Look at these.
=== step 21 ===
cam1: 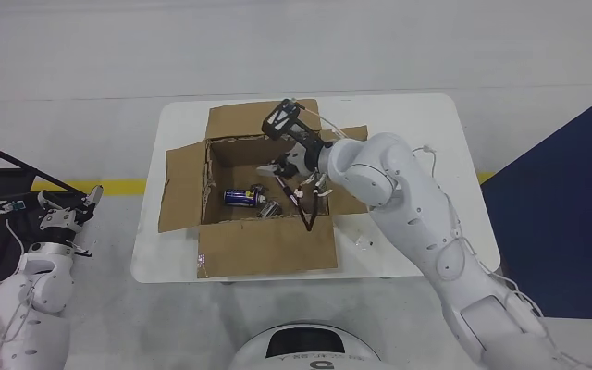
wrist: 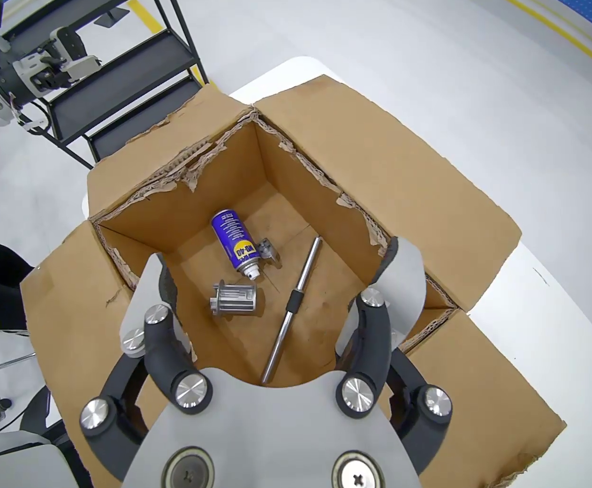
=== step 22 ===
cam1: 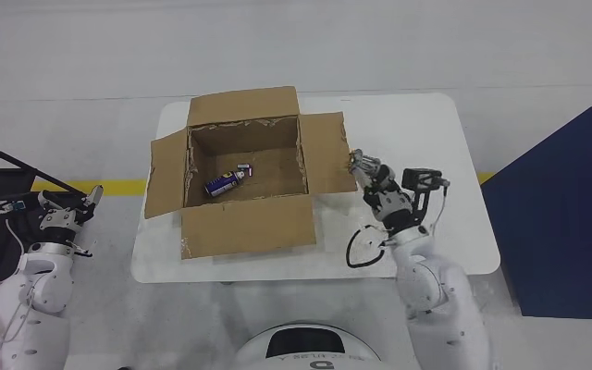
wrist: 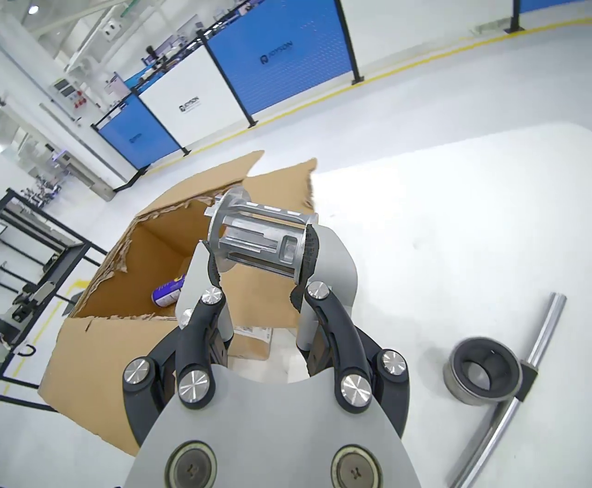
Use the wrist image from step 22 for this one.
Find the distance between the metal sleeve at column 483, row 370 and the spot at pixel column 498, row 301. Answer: around 0.08 m
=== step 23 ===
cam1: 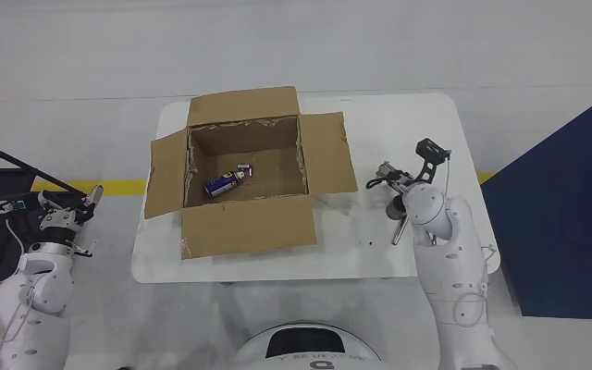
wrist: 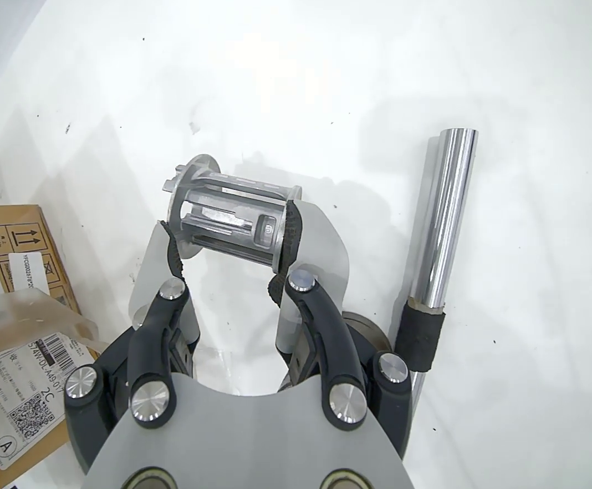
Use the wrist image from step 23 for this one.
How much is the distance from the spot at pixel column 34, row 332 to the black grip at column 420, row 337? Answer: around 0.30 m
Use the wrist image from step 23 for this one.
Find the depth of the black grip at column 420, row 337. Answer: around 0.14 m
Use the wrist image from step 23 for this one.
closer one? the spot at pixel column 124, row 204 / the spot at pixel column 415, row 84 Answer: the spot at pixel column 415, row 84
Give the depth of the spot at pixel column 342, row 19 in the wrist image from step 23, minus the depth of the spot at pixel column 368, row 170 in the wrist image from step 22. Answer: -0.33 m
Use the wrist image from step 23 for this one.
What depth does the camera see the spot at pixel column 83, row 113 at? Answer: around 0.22 m
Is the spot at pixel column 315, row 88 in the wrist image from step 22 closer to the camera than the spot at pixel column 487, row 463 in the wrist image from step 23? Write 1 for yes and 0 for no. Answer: 0
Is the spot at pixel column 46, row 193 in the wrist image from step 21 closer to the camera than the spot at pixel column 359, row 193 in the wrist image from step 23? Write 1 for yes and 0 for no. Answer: 0
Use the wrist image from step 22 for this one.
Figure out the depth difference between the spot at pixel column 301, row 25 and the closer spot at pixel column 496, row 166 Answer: around 1.71 m
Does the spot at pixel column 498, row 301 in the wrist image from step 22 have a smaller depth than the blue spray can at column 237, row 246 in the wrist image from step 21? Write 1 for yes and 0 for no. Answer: 1
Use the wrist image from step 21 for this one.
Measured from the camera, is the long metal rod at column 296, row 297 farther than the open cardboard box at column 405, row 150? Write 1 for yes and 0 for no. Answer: 1
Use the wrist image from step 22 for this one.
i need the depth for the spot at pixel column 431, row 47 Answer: around 1.93 m
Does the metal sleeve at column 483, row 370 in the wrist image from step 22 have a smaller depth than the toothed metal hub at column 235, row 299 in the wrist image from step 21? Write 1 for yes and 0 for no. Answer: 1
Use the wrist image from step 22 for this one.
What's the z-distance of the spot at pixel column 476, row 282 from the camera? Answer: around 0.26 m
